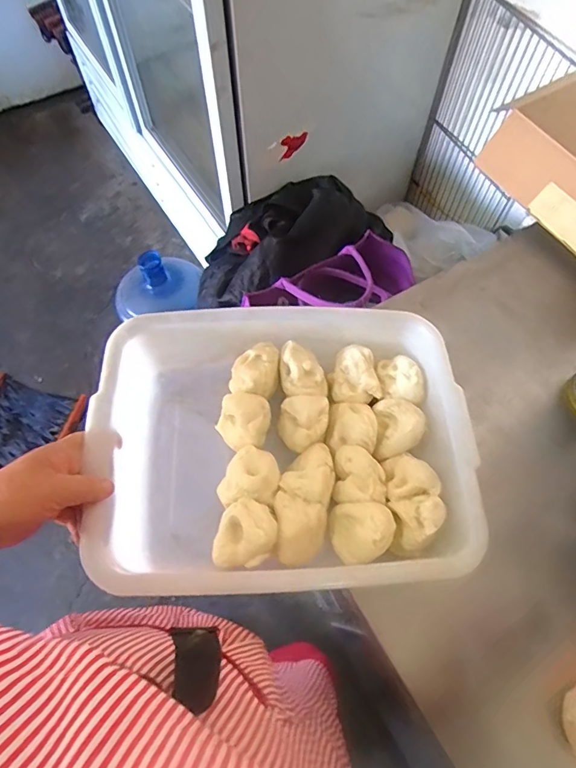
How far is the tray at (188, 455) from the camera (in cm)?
48.7
